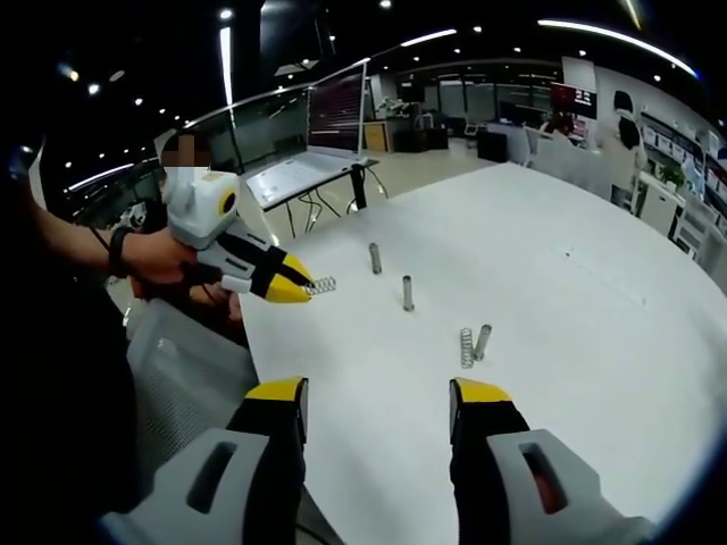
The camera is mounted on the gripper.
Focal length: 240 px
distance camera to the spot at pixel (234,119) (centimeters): 414.4
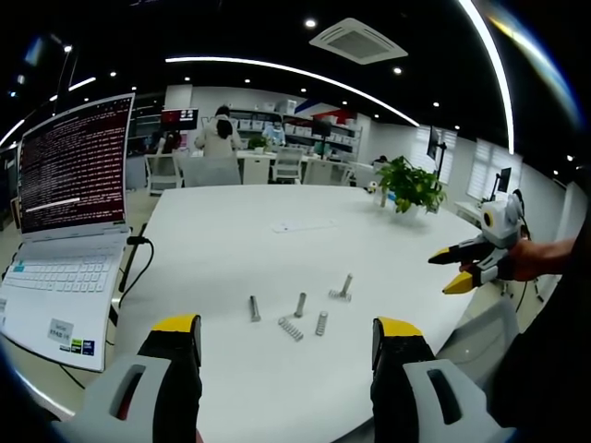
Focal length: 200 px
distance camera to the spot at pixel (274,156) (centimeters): 314.3
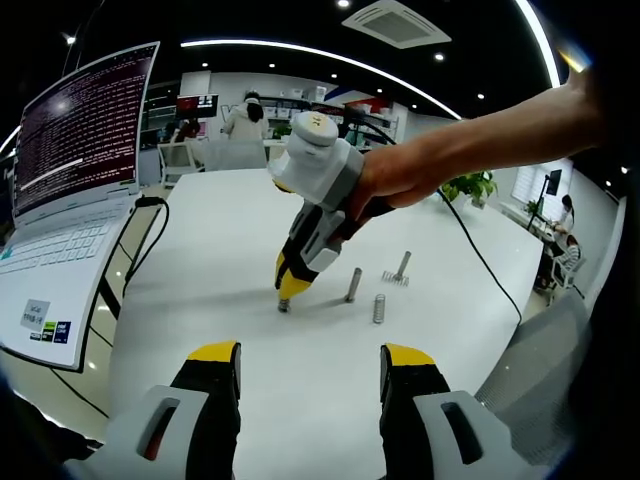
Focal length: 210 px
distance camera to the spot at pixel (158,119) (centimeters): 350.3
